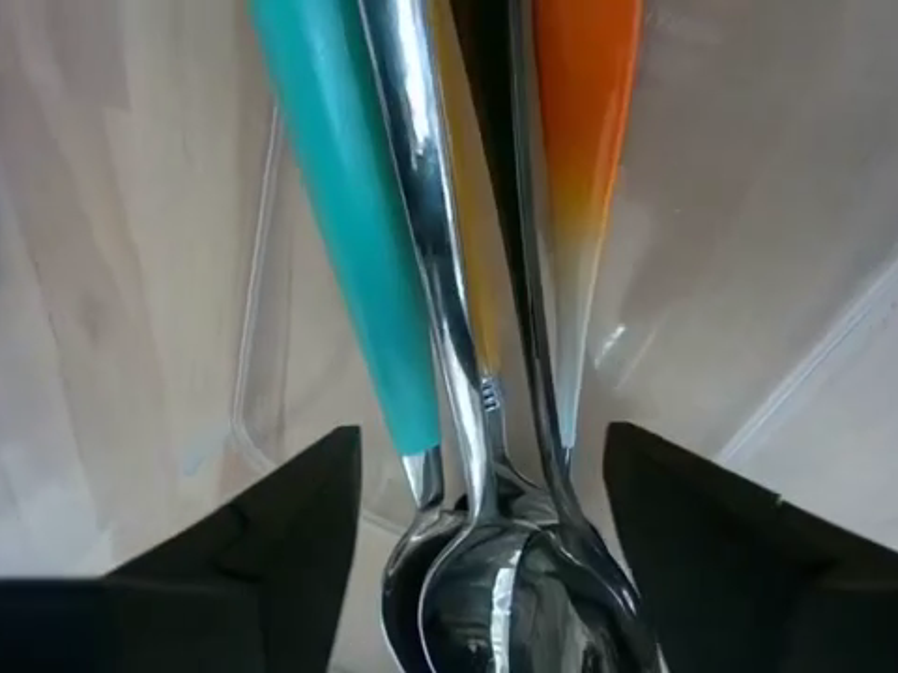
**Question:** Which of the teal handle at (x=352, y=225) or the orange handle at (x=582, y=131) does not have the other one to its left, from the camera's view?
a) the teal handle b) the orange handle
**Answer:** a

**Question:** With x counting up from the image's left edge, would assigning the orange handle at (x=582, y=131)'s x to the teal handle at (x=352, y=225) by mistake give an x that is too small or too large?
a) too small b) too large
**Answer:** b

